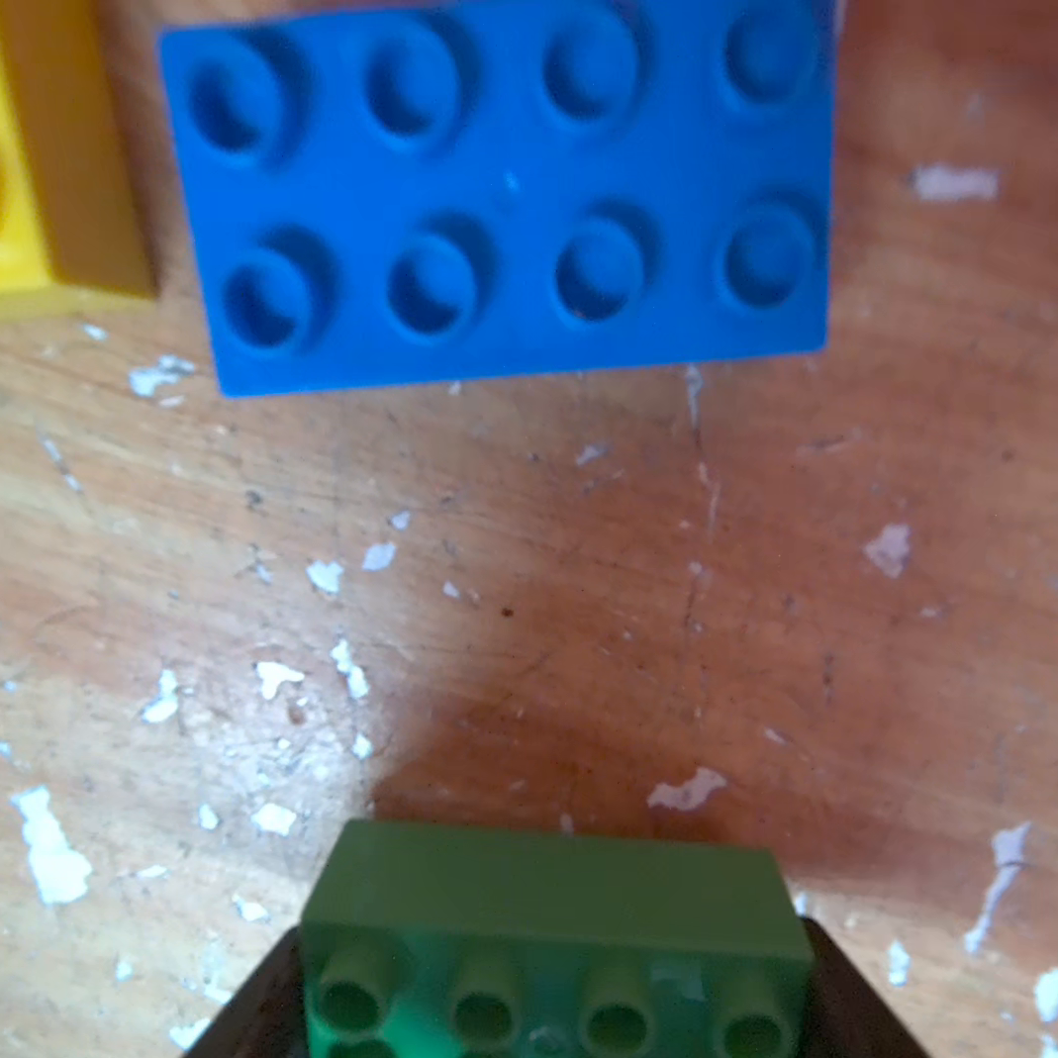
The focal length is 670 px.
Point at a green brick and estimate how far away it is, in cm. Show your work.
Pixel: (530, 975)
Edge pixels: (305, 970), (800, 1014)
Apparent size = sqrt((800 - 305)^2 + (1014 - 970)^2) = 497 px
True size ≈ 5.9 cm
Depth = focal length * true size / apparent size = 670 * 5.9 / 497 = 8.0 cm
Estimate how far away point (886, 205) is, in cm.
8.4
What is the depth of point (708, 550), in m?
0.095
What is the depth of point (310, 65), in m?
0.063
